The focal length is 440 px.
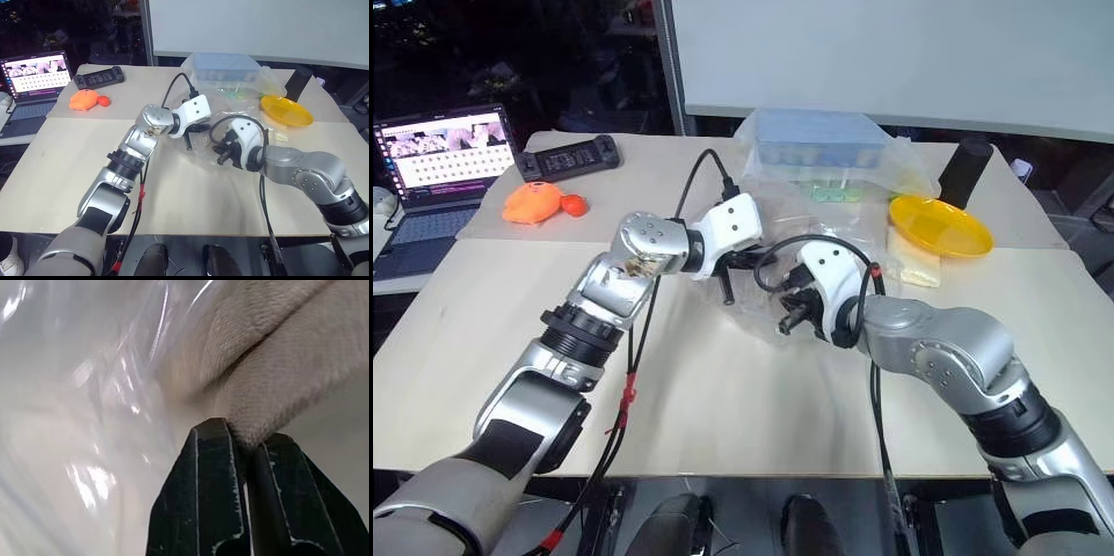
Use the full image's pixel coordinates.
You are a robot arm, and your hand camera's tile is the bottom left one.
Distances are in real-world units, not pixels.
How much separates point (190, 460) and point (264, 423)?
0.018 meters

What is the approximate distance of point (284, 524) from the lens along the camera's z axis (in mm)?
65

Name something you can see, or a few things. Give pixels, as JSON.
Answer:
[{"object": "clear plastic bag", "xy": [66, 355]}]

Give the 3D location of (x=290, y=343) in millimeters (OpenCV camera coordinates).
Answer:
(22, -15, 88)

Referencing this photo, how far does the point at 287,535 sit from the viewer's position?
64mm

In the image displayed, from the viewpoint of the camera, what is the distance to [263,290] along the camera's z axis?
93mm

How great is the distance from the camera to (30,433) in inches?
7.83

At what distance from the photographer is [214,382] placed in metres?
0.110

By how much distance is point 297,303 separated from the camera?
0.286 ft

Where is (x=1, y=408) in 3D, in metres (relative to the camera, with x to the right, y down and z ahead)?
(-0.083, -0.005, 0.203)

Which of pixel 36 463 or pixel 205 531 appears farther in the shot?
pixel 36 463

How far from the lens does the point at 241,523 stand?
0.064 metres

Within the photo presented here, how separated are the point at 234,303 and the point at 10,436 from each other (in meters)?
0.136

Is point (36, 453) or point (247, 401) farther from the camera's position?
point (36, 453)

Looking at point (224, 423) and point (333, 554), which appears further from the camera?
point (224, 423)

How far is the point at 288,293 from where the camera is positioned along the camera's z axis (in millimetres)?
88

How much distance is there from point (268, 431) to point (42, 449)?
0.137 meters
